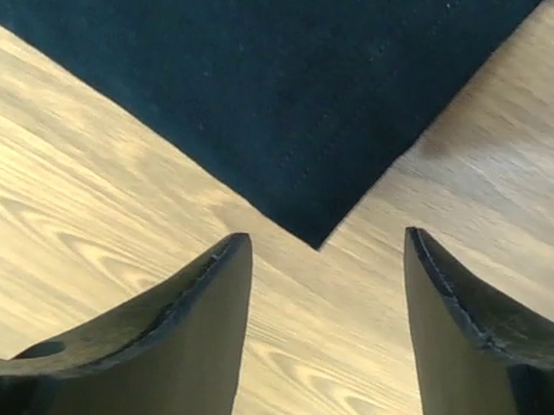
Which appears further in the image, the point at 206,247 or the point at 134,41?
the point at 206,247

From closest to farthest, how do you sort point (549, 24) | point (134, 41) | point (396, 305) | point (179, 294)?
1. point (179, 294)
2. point (549, 24)
3. point (134, 41)
4. point (396, 305)

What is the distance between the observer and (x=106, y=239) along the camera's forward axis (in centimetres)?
25.1

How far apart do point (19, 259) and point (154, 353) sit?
9.17 inches

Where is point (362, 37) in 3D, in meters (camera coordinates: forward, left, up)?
(0.144, -0.023, 0.045)

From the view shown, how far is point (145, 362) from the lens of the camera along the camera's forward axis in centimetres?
7.7

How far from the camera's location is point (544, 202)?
0.527ft

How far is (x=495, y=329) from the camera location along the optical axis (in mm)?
79

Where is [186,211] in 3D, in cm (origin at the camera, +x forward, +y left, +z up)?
(22.1, 3.4, -0.1)

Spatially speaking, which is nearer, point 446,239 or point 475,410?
point 475,410

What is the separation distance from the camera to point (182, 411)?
92 millimetres

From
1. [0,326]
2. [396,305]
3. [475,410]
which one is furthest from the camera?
[0,326]

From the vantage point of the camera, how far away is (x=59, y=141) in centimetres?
22.2

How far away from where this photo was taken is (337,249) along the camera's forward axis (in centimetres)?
20.5

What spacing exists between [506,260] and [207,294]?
4.53 inches

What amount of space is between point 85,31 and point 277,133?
67mm

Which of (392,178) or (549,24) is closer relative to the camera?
(549,24)

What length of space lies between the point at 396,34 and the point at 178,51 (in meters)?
0.068

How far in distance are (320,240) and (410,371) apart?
8.3cm

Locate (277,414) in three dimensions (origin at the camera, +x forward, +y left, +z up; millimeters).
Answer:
(299, -1, -107)

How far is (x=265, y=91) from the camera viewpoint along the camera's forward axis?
16.6 centimetres

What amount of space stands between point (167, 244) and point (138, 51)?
3.53 inches

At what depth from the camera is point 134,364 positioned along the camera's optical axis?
0.074 metres
